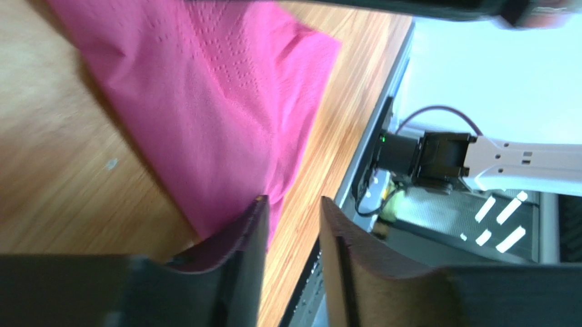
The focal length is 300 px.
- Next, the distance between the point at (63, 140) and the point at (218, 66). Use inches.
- 2.0 inches
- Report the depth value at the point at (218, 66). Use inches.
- 3.9 inches
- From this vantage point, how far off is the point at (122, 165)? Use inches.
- 3.2 inches
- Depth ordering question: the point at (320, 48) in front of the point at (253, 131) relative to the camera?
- no
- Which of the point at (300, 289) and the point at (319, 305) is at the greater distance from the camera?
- the point at (319, 305)
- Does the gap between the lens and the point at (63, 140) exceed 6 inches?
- no
